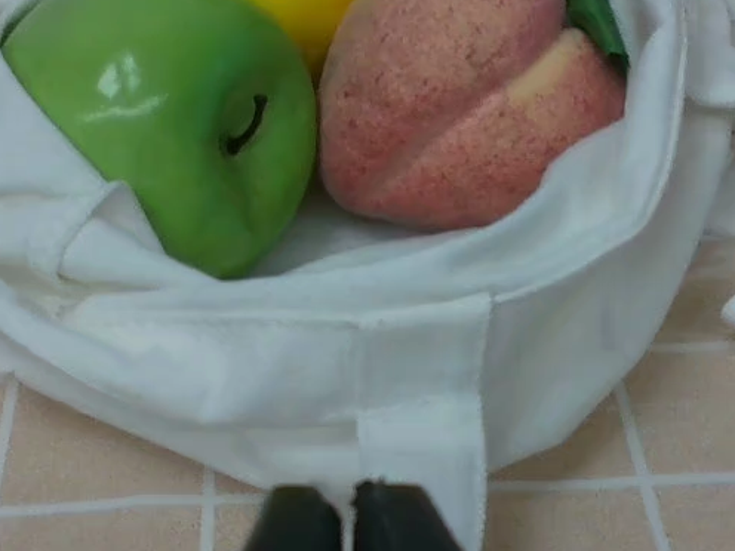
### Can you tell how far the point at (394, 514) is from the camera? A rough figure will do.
around 11 centimeters

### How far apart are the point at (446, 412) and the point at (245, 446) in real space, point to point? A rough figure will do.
around 4 centimeters

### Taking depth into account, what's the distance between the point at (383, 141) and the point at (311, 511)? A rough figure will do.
around 21 centimeters

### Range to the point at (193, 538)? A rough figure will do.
around 28 centimeters

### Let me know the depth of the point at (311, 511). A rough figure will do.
around 11 centimeters

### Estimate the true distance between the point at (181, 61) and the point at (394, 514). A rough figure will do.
around 19 centimeters

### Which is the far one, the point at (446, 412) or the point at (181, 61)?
the point at (181, 61)

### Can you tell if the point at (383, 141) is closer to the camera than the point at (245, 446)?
no

